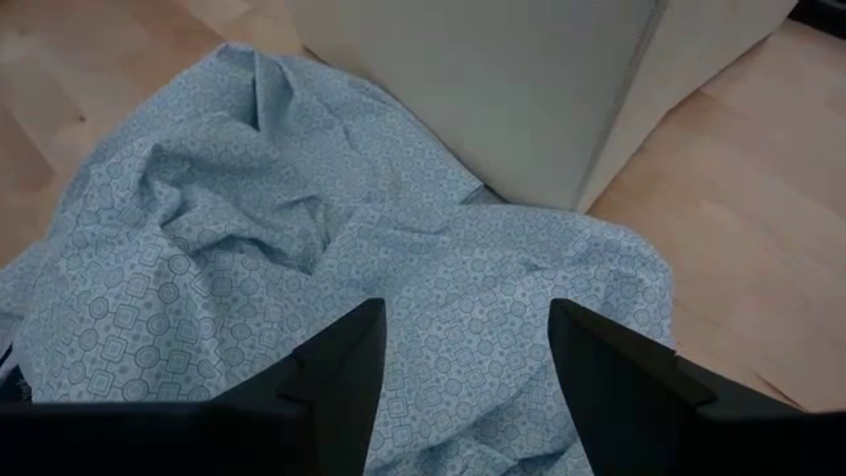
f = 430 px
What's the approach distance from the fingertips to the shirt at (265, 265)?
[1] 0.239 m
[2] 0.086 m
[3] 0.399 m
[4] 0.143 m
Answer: 2
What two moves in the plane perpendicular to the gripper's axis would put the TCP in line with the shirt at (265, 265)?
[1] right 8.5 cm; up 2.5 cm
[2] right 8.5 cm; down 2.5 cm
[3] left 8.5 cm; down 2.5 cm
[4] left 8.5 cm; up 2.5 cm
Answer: 3
